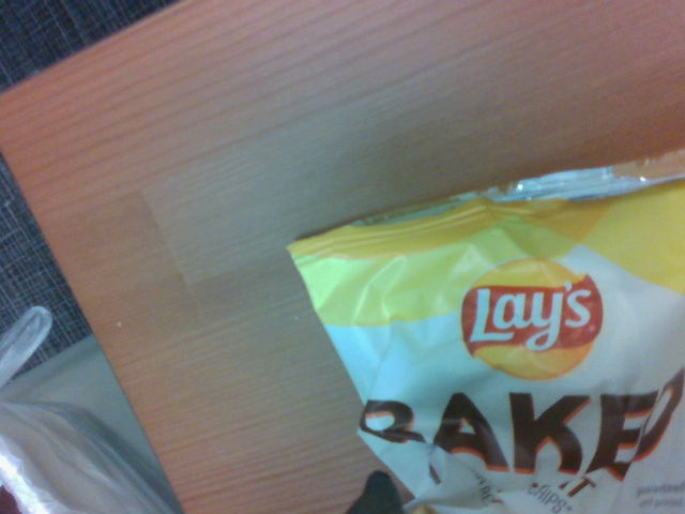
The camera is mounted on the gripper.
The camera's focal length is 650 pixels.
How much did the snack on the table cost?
I can't tell its price from the photo.
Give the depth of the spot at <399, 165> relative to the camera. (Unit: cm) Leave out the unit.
15.2
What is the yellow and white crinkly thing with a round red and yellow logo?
A bag of Lay's chips
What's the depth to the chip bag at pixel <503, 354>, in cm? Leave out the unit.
13.5
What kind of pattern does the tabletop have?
Wood grain
